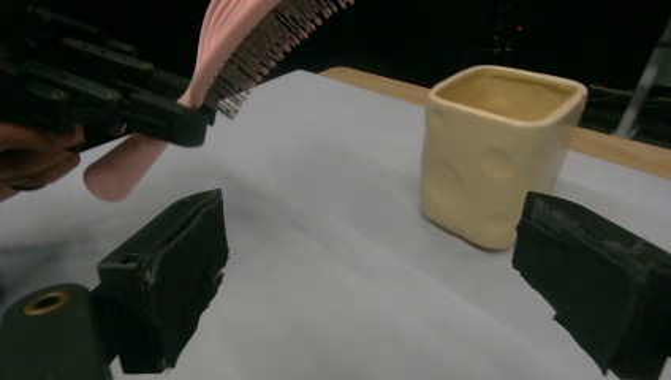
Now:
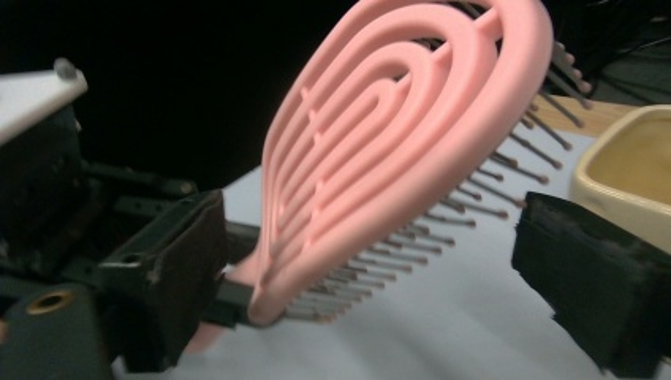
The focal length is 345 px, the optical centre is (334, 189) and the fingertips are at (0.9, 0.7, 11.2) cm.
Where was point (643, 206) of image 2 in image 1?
[479, 115]
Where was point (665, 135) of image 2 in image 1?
[494, 89]
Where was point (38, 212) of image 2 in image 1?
out of view
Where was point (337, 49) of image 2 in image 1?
out of view
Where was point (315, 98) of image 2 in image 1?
out of view
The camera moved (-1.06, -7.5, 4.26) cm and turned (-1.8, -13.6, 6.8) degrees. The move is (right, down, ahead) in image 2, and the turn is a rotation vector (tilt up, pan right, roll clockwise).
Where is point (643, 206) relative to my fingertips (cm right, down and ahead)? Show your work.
Same point in image 1: (479, 115)
Lens distortion: small
Corrected for the turn = (479, 115) rotated by (1.8, 13.6, -6.8) degrees = (577, 68)
Disparity in y = 68 − 206 = -138 px
Pixels from centre = 68 − 189 = -121 px
Depth = (focal length × move down − pixels from centre × move ahead) / disparity = (345 × (-7.5) − (-121) × 4.26) / (-138) = (-2587.5 − (-515.46)) / (-138) = -2072.04 / (-138) = 15.0 cm
Right of the camera = (x − centre x) × depth / focal length = (643 − 334) × 15.0 / 345 = 13.4 cm
Down from the camera = (y − centre y) × depth / focal length = (206 − 189) × 15.0 / 345 = 0.7 cm
Offset = (right, down, depth) − fingertips = (13.4, 0.7, 15.0) − (0.9, 0.7, 11.2) = (12.5, 0.0, 3.8) cm
Between the fingers? no
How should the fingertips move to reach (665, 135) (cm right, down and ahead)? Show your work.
Same point in image 1: (494, 89)
Lens distortion: small
Corrected for the turn = (494, 89) rotated by (1.8, 13.6, -6.8) degrees = (594, 34)
Disparity in y = 34 − 135 = -101 px
Pixels from centre = 34 − 189 = -155 px
Depth = (focal length × move down − pixels from centre × move ahead) / disparity = (345 × (-7.5) − (-155) × 4.26) / (-101) = (-2587.5 − (-660.3)) / (-101) = -1927.2 / (-101) = 19.1 cm
Right of the camera = (x − centre x) × depth / focal length = (665 − 334) × 19.1 / 345 = 18.3 cm
Down from the camera = (y − centre y) × depth / focal length = (135 − 189) × 19.1 / 345 = -3.0 cm
Offset = (right, down, depth) − fingertips = (18.3, -3.0, 19.1) − (0.9, 0.7, 11.2) = (17.4, -3.7, 7.9) cm
Between the fingers? no
